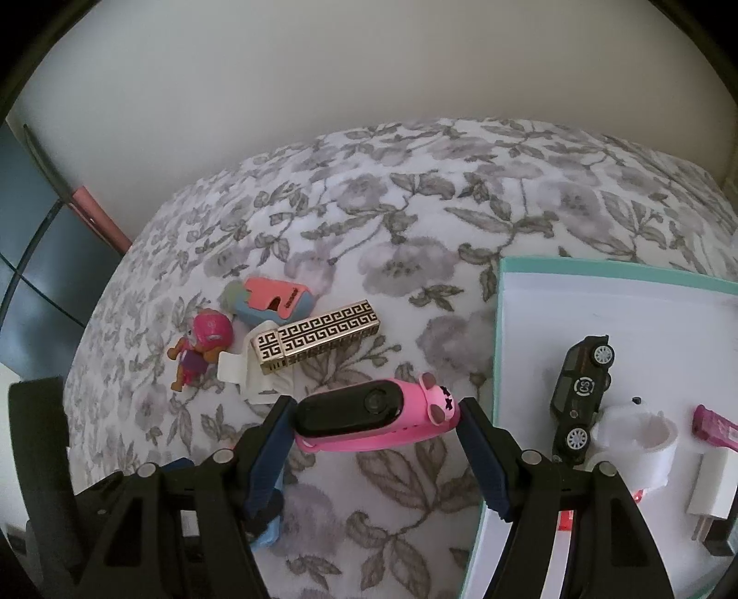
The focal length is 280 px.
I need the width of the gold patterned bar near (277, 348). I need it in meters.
The estimated width of the gold patterned bar near (277, 348) is 0.023 m.
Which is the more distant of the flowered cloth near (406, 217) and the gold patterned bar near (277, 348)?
Between the flowered cloth near (406, 217) and the gold patterned bar near (277, 348), the one lying at greater depth is the flowered cloth.
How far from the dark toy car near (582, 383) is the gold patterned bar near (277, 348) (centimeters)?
The 3D distance between the gold patterned bar near (277, 348) and the dark toy car near (582, 383) comes to 16.5 cm.
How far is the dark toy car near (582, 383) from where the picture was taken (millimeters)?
In camera coordinates, the dark toy car near (582, 383) has a depth of 107 mm.
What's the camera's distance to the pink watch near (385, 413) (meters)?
The z-distance from the camera to the pink watch near (385, 413) is 0.089 m.
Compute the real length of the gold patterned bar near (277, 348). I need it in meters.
At full length, the gold patterned bar near (277, 348) measures close to 0.079 m.
